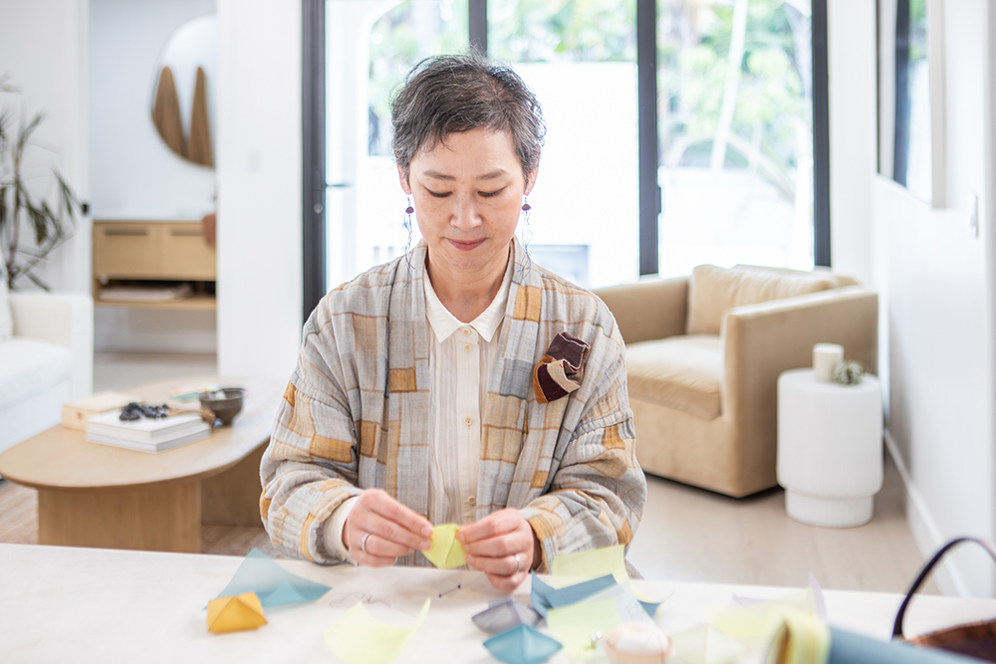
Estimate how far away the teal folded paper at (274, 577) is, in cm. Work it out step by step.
Edge pixels: (245, 556), (321, 596)
Actual size ~ 9.1 cm
Apparent size = sqrt((321 - 245)**2 + (596 - 556)**2) = 86 px
Focal length ~ 890 px
Distance = focal length * actual size / apparent size = 890 * 9.1 / 86 = 94.2 cm
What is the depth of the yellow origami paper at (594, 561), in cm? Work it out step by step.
Edge pixels: (551, 573), (624, 563)
Actual size ~ 8.1 cm
Apparent size = sqrt((624 - 551)**2 + (573 - 563)**2) = 74 px
Distance = focal length * actual size / apparent size = 890 * 8.1 / 74 = 97.4 cm
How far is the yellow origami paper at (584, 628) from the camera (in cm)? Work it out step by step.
Edge pixels: (551, 636), (620, 618)
Actual size ~ 6.9 cm
Apparent size = sqrt((620 - 551)**2 + (636 - 618)**2) = 71 px
Distance = focal length * actual size / apparent size = 890 * 6.9 / 71 = 86.5 cm
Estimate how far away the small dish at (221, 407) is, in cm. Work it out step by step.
Edge pixels: (199, 400), (243, 400)
Actual size ~ 12.9 cm
Apparent size = 243 - 199 = 44 px
Distance = focal length * actual size / apparent size = 890 * 12.9 / 44 = 260.9 cm
